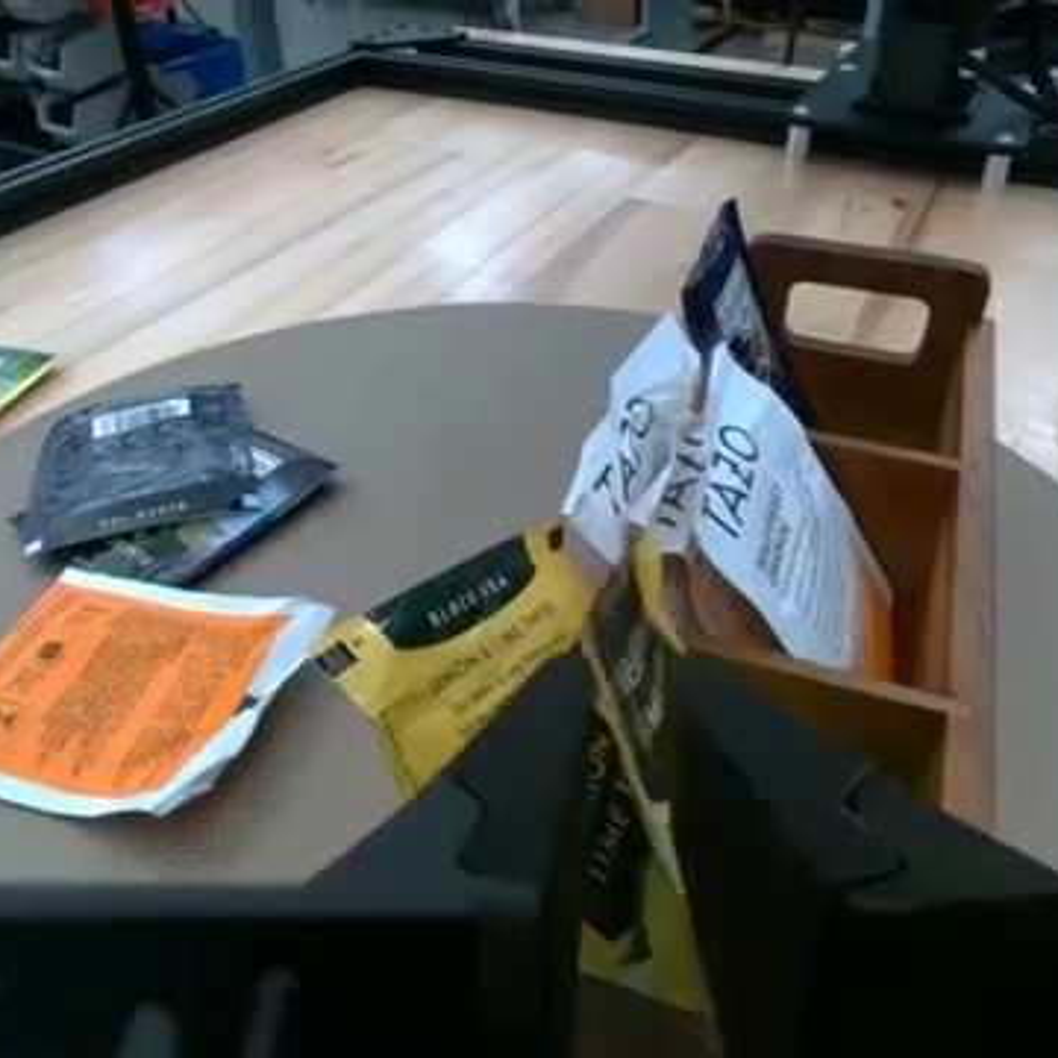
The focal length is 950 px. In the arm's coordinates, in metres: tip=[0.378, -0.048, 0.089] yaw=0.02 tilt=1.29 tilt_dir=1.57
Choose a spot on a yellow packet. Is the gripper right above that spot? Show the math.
Yellow packet: at (630, 839)
Where the gripper would land: (616, 790)
Error right in the picture: about 0.002 m
Error up in the picture: about -0.005 m
Picture right, in the arm's axes = (cos(yaw), sin(yaw)) = (cos(0.02), sin(0.02)) = (1.000, 0.020)
Picture up, in the arm's axes = (-sin(yaw), cos(yaw)) = (-0.020, 1.000)
Move = error right * picture right + error up * picture up = 0.002 * (1.000, 0.020) + (-0.005) * (-0.020, 1.000) = (0.002, -0.005) m
Goal = tip + move = (0.378, -0.048) + (0.002, -0.005) = (0.380, -0.053) m
Distance to move = sqrt(0.002^2 + (-0.005)^2) = 0.005 m
Lined up (within 0.02 m)? 0.005 < 0.02, so yes
